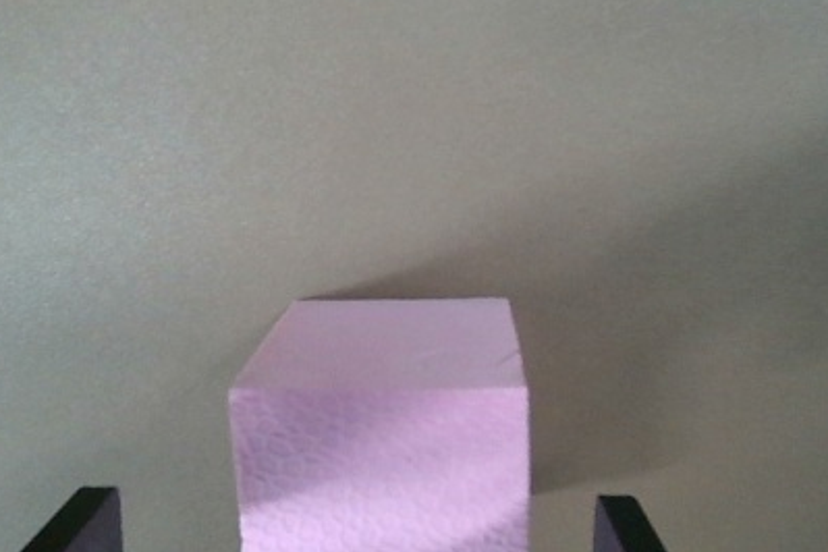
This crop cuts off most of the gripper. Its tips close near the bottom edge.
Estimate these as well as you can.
Determine whether the lilac block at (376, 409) is within 5 cm of the end-effector fingertips.

Yes

